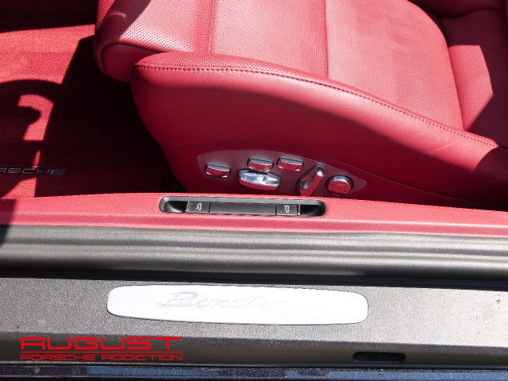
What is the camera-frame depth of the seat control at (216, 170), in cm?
118.0
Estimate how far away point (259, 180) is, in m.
1.17
